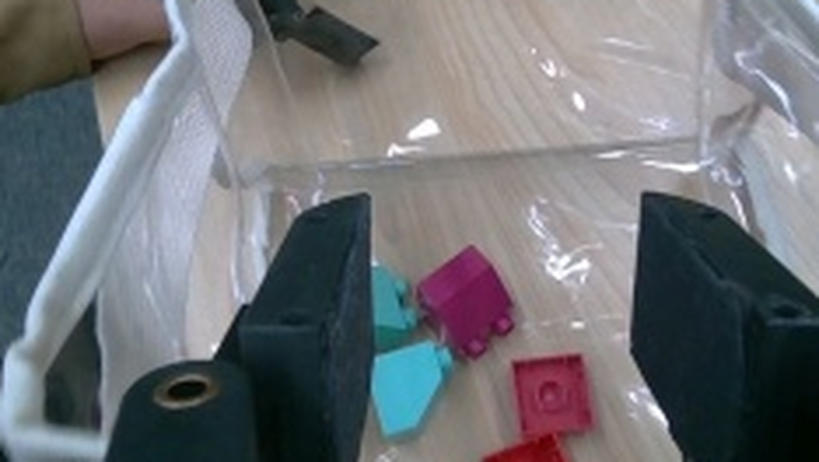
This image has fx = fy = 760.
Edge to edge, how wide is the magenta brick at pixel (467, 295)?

Best guess: 3.7 cm.

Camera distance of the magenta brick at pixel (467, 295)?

Looks like 31.8 cm.

